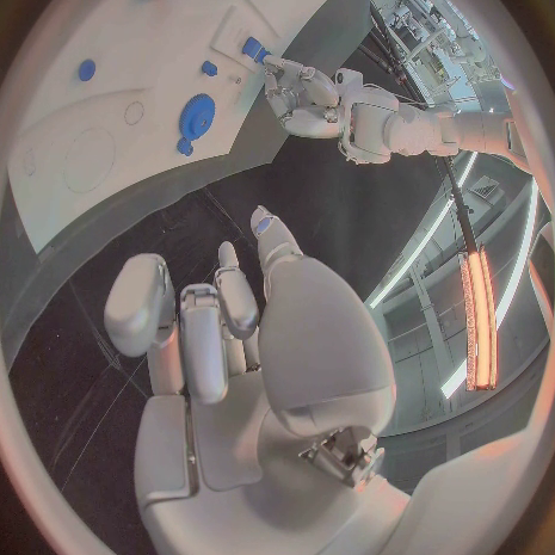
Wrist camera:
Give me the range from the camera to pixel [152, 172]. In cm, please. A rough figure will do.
The depth is 18 cm.
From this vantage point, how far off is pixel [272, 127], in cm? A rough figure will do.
43 cm, roughly.
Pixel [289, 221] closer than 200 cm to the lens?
yes
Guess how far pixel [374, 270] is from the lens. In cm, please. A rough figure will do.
Depth: 109 cm.
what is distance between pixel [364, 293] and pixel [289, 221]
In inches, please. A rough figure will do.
Best guess: 30 in.
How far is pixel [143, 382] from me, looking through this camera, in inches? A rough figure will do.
Around 17 in.
